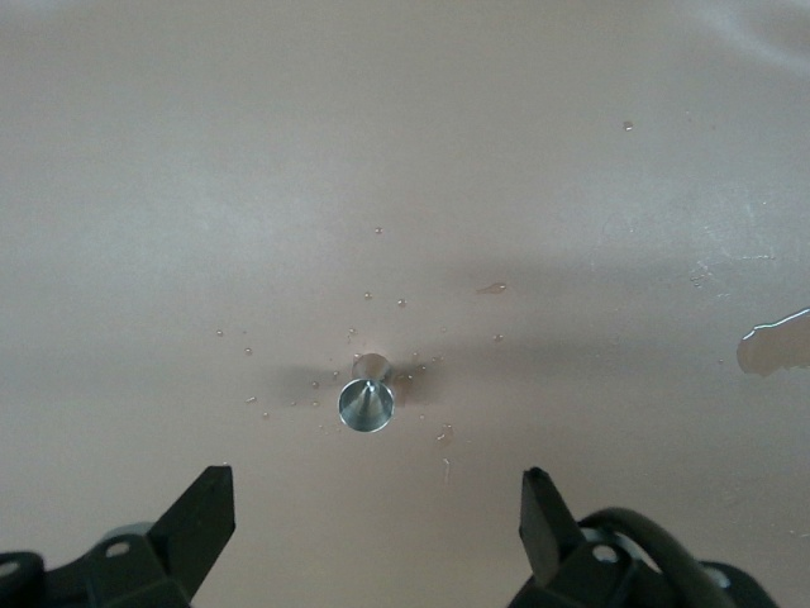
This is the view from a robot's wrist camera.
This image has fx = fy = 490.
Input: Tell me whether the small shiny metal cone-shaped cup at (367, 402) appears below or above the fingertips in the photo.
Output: above
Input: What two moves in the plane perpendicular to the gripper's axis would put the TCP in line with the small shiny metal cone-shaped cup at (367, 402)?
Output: left by 1.0 inches and down by 1.7 inches
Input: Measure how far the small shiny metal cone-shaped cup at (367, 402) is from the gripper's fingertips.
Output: 10.7 inches
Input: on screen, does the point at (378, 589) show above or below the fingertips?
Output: below
